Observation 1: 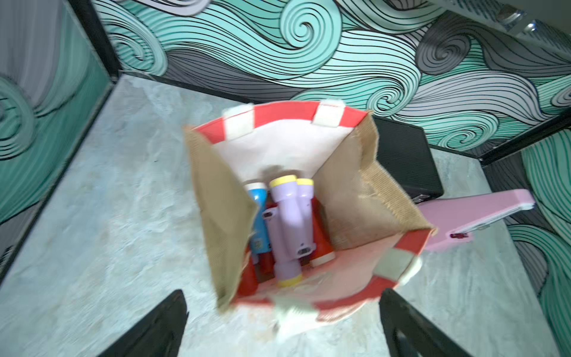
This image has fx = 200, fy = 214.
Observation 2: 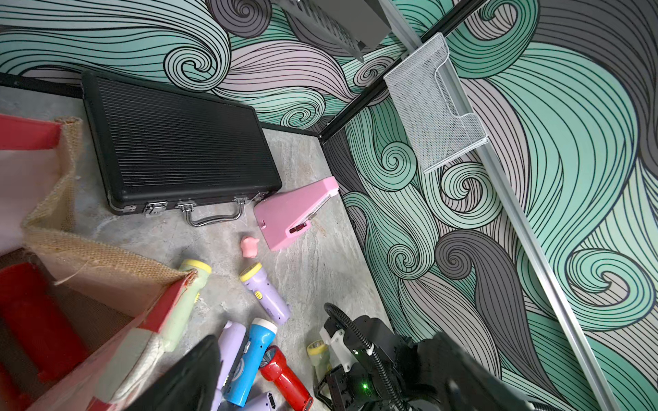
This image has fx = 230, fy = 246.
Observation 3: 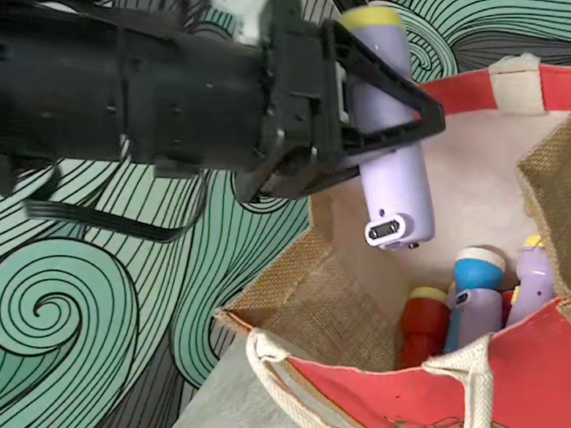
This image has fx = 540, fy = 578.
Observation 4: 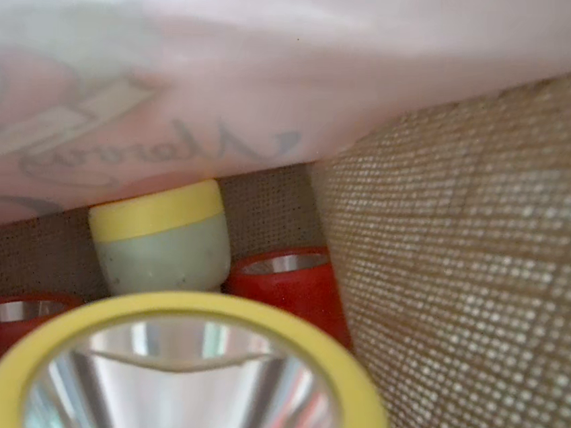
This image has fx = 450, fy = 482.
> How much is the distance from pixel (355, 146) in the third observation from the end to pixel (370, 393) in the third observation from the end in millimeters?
approximately 658mm
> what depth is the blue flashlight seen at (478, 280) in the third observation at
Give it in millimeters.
approximately 475mm
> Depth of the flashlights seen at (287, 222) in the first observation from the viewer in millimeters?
approximately 331mm
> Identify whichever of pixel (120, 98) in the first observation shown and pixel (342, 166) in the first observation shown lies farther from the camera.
pixel (120, 98) in the first observation shown
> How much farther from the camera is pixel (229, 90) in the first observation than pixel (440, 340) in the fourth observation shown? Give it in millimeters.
474mm
